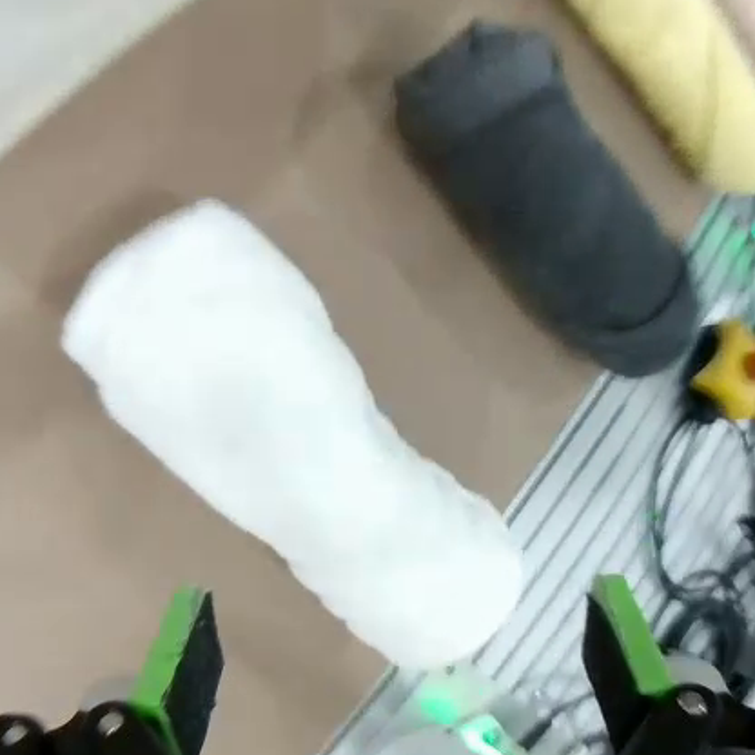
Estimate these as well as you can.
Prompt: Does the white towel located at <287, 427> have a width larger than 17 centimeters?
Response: no

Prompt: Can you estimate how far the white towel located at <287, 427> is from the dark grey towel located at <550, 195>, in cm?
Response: 16.3

